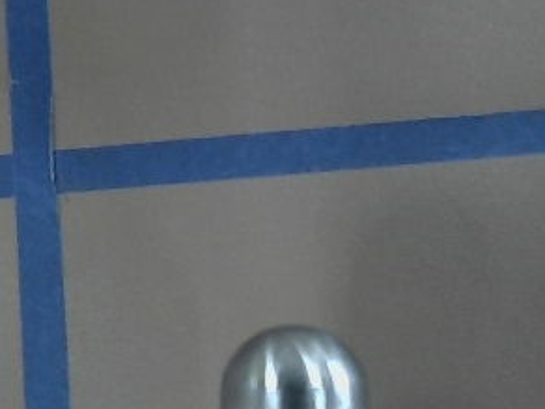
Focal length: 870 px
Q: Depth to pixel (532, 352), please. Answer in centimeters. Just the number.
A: 18.7
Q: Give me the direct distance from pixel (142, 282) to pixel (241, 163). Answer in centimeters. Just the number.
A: 3.4
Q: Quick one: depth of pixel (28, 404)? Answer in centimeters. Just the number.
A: 18.5
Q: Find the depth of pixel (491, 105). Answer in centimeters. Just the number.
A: 19.2
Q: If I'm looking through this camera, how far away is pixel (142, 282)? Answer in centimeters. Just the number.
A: 18.8
